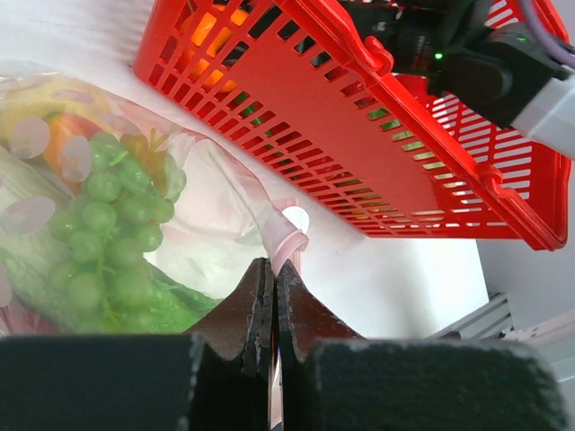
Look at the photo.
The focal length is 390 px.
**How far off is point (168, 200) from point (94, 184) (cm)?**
4.6 cm

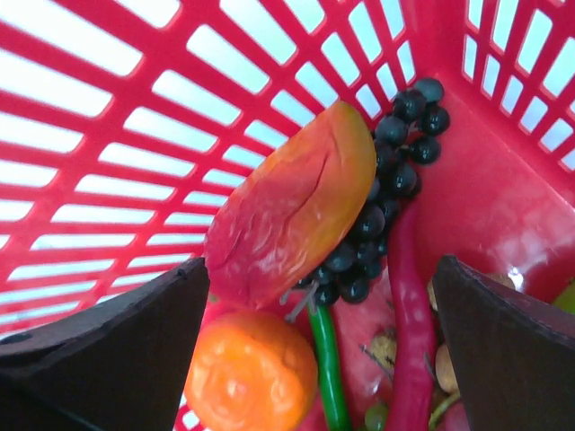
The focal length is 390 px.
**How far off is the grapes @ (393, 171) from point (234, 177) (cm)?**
8.8 cm

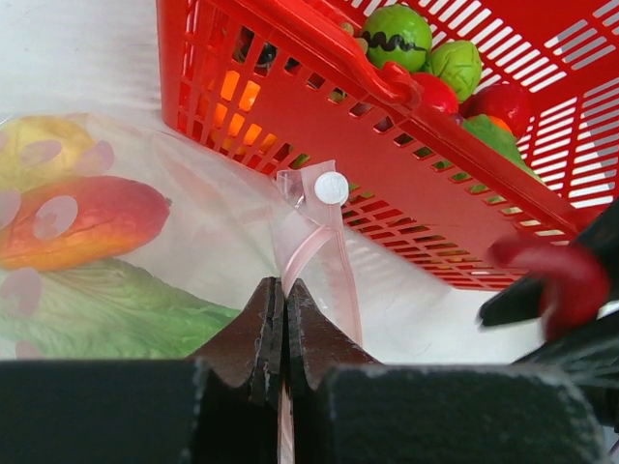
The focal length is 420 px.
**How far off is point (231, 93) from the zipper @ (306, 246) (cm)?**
17.3 cm

